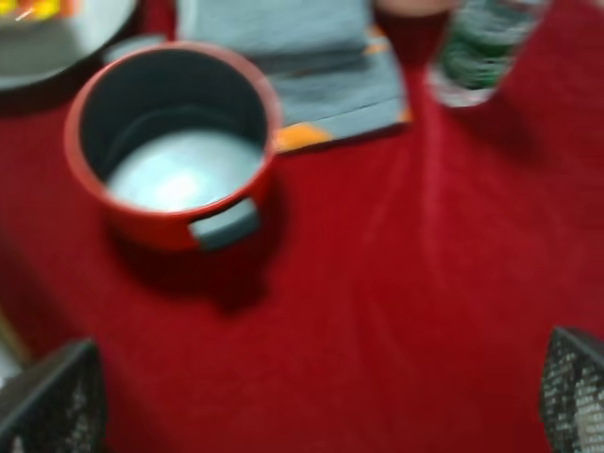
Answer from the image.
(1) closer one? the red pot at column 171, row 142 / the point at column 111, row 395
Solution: The point at column 111, row 395
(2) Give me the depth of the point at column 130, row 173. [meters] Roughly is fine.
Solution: 0.46 m
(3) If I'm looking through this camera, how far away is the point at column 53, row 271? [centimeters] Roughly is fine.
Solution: 42 cm
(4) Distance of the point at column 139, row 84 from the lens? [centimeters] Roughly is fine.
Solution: 45 cm
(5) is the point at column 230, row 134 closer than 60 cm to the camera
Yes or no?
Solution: Yes
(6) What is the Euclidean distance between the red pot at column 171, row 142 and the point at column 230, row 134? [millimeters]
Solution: 50 mm
